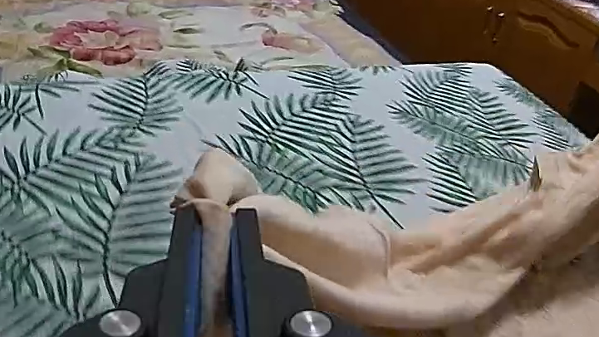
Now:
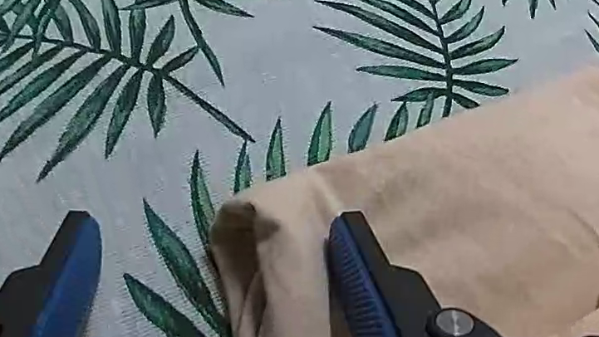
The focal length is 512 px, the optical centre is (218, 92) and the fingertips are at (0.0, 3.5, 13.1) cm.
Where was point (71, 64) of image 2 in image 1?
[36, 311]
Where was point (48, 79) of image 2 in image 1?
[22, 317]
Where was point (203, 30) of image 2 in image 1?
[118, 297]
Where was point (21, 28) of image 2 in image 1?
[5, 283]
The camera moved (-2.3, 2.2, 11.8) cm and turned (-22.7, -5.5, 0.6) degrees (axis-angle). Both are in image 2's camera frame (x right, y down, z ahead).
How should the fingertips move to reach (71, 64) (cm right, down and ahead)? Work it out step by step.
In image 1: (36, 311)
Lens distortion: too large to triangulate
Depth by eye ≈ 16.1 cm
Right of the camera ≈ -4.8 cm
Down from the camera ≈ -0.9 cm
From the fingertips = (right, down, depth) - fingertips = (-4.8, -0.9, 16.1) - (0.0, 3.5, 13.1) = (-4.8, -4.4, 3.0) cm
If I closed now, would that point be between the fingertips? no
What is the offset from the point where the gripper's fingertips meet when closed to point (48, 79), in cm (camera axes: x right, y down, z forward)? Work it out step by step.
In image 1: (22, 317)
Lens distortion: too large to triangulate
Depth by eye ≈ 15.6 cm
Right of the camera ≈ -5.4 cm
Down from the camera ≈ -0.4 cm
From the fingertips = (right, down, depth) - fingertips = (-5.4, -0.4, 15.6) - (0.0, 3.5, 13.1) = (-5.4, -3.9, 2.5) cm
If I closed now, would that point be between the fingertips? no
